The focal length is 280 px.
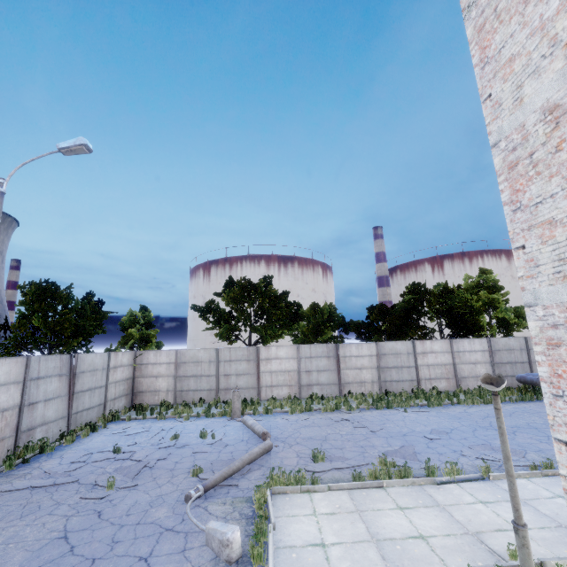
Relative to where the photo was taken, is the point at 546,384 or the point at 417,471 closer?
the point at 546,384

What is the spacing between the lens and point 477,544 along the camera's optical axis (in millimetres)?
5422

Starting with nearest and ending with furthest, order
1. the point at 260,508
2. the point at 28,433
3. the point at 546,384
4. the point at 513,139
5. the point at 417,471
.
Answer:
the point at 546,384 → the point at 513,139 → the point at 260,508 → the point at 417,471 → the point at 28,433

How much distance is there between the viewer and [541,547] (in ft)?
17.1

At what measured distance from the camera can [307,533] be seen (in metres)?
5.90

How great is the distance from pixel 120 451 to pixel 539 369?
1297 centimetres

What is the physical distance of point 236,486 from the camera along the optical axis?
7.96 meters

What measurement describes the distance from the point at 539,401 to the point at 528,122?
18352 millimetres

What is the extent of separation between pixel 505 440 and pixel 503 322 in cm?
2986

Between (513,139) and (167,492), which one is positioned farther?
(167,492)

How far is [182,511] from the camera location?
6.86 m

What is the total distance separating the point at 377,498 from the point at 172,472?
623 cm

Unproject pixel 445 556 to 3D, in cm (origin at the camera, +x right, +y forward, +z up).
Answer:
(293, 514, -496)

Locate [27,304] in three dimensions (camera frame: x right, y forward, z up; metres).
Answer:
(-15.41, 17.09, -1.26)

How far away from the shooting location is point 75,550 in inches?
223

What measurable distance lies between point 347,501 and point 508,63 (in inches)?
408

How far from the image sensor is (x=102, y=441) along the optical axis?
12141mm

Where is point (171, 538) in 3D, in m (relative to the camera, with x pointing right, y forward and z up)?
(-2.34, 5.91, -5.31)

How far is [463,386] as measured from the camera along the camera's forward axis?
20.8 meters

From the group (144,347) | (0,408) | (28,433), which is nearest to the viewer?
(0,408)

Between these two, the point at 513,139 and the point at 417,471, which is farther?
the point at 417,471

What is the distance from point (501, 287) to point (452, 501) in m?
27.5

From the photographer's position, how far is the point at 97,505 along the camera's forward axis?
23.9 ft
